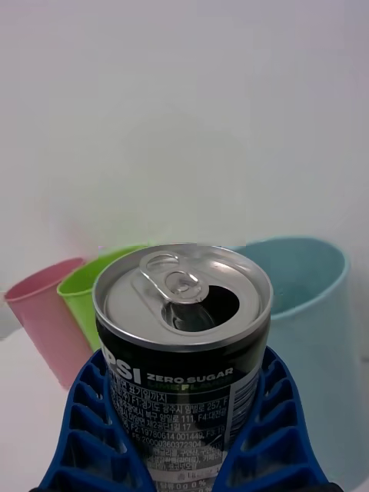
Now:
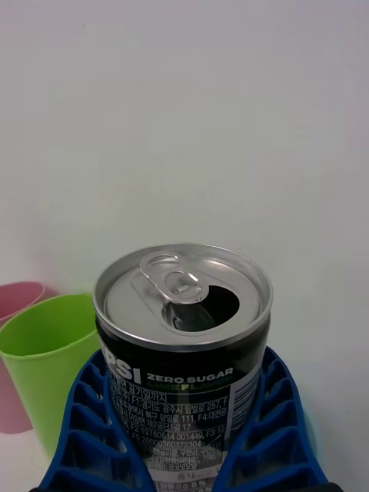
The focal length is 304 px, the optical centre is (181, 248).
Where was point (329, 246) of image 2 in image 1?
[313, 116]
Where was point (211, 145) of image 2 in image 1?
[202, 68]
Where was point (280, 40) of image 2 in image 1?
out of view
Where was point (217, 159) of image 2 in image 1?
[209, 78]
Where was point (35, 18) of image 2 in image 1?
[32, 12]
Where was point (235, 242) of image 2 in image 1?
[239, 144]
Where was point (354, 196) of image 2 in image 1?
[323, 67]
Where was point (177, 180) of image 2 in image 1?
[179, 109]
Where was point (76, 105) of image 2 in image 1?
[81, 76]
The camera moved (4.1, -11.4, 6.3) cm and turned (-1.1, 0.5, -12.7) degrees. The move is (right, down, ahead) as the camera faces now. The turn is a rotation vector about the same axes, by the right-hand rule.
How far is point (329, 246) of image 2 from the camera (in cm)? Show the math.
In image 1: (313, 116)
Lens distortion: small
Corrected for the turn = (313, 116) rotated by (1.1, -0.5, 12.7) degrees = (337, 142)
Parallax in y = 142 - 246 = -104 px
Pixels from centre = 142 - 248 = -106 px
Depth = (focal length * move down - pixels from centre * move ahead) / parallax = (304 * (-11.4) - (-106) * 6.3) / (-104) = (-3465.6 - (-667.8)) / (-104) = -2797.8 / (-104) = 26.9 cm
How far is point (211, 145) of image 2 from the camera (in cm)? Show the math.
In image 1: (202, 68)
Lens distortion: small
Corrected for the turn = (202, 68) rotated by (1.1, -0.5, 12.7) degrees = (240, 69)
Parallax in y = 69 - 145 = -76 px
Pixels from centre = 69 - 248 = -179 px
Depth = (focal length * move down - pixels from centre * move ahead) / parallax = (304 * (-11.4) - (-179) * 6.3) / (-76) = (-3465.6 - (-1127.7)) / (-76) = -2337.9 / (-76) = 30.8 cm
